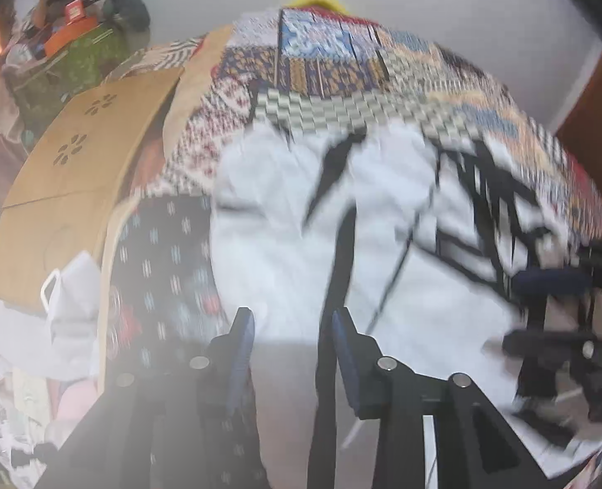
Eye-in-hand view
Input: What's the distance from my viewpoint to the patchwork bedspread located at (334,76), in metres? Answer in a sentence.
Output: The patchwork bedspread located at (334,76) has a depth from the camera of 0.348 m.
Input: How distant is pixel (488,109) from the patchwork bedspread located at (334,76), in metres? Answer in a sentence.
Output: Taking depth into account, the patchwork bedspread located at (334,76) and pixel (488,109) are 0.267 m apart.
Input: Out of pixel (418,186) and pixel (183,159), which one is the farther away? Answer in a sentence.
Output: Between pixel (418,186) and pixel (183,159), the object deeper in the scene is pixel (183,159).
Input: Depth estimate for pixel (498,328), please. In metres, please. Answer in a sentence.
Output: The camera is separated from pixel (498,328) by 0.105 m.
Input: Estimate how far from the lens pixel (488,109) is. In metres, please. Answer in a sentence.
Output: The distance from the camera to pixel (488,109) is 0.291 m.
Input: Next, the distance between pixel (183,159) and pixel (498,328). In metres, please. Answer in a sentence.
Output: Going straight from pixel (183,159) to pixel (498,328) covers 0.275 m.
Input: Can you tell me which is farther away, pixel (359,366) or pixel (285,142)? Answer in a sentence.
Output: In terms of distance to the camera, between pixel (359,366) and pixel (285,142) the larger belongs to pixel (285,142).
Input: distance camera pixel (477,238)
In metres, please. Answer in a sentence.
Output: The depth of pixel (477,238) is 0.128 m.
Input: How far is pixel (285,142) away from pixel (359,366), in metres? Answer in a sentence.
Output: The segment joining pixel (285,142) and pixel (359,366) has a length of 0.118 m.
